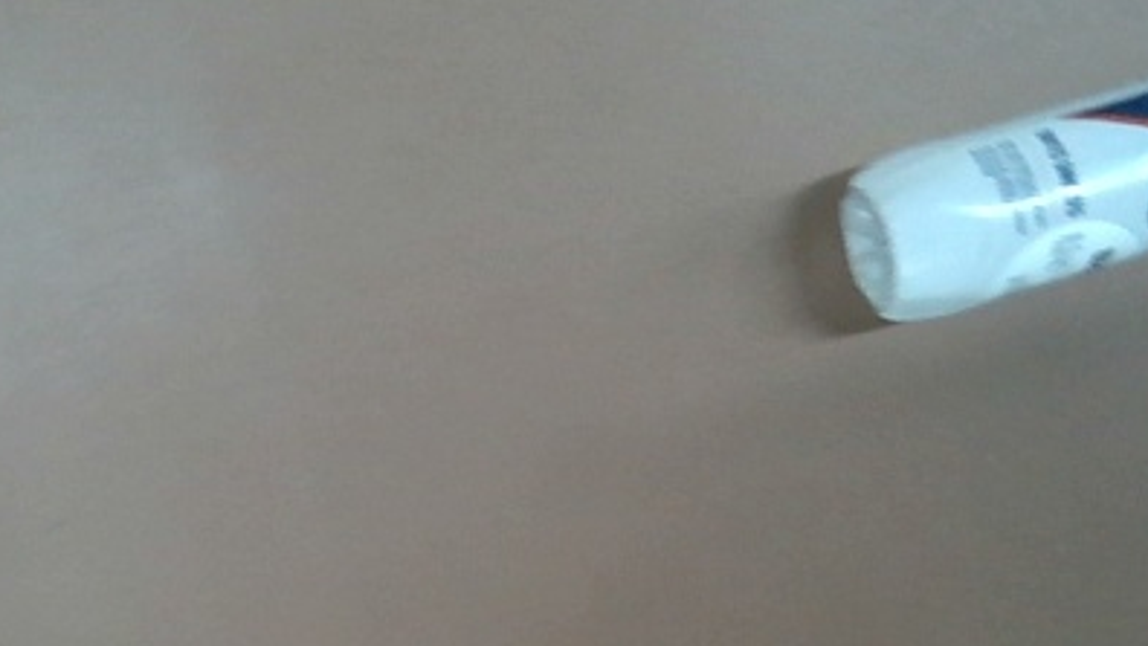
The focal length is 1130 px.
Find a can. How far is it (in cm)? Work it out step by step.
Position in the image: (1085, 181)
Edges: (1090, 104), (1133, 255)
Size in the image = sqrt((1133 - 1090)^2 + (255 - 104)^2) = 157 px
True size: about 6.5 cm
Depth = focal length * true size / size in the image = 1130 * 6.5 / 157 = 46.8 cm
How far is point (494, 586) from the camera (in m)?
0.579
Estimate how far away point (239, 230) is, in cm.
53.6
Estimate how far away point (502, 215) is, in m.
0.532
